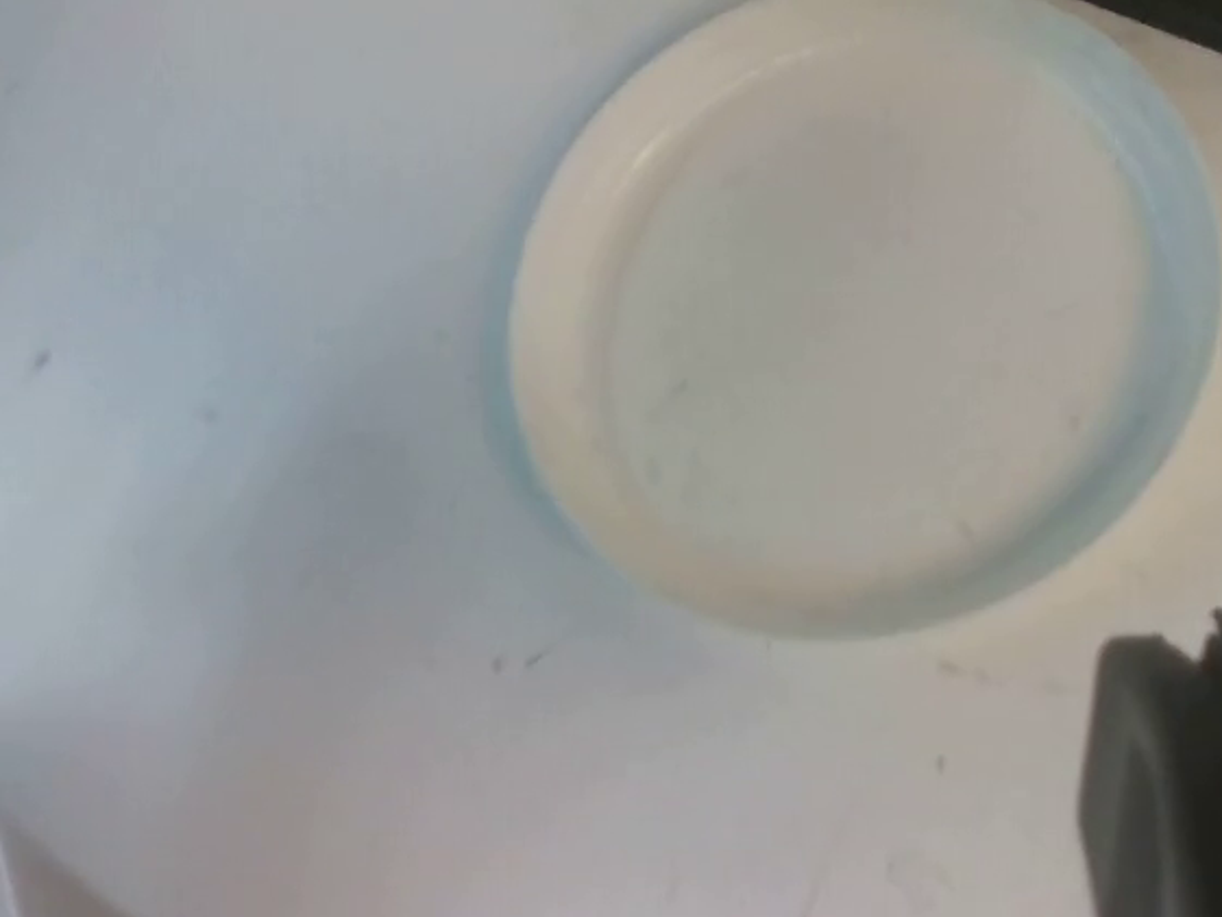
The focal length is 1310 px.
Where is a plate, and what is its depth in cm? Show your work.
Location: (868, 290)
Opposite edges: (515, 303), (1218, 303)
Apparent size = 1218 - 515 = 703 px
True size ≈ 19.1 cm
Depth = focal length · true size / apparent size = 1310 · 19.1 / 703 = 35.6 cm
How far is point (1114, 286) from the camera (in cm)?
33.8
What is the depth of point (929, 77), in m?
0.370
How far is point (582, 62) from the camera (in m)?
0.422
